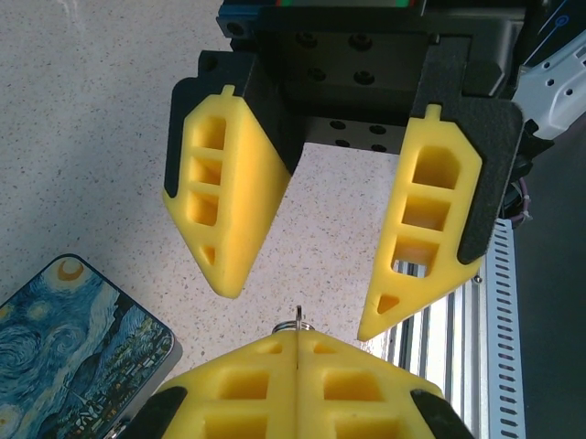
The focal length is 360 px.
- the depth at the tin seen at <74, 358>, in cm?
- 26.9 centimeters, roughly.
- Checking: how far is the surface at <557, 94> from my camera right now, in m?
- The camera is 0.324 meters from the surface at <557, 94>.
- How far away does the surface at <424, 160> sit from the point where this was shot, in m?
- That's 0.094 meters.
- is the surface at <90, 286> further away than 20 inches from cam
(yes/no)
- No
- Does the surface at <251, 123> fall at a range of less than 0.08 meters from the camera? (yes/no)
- No
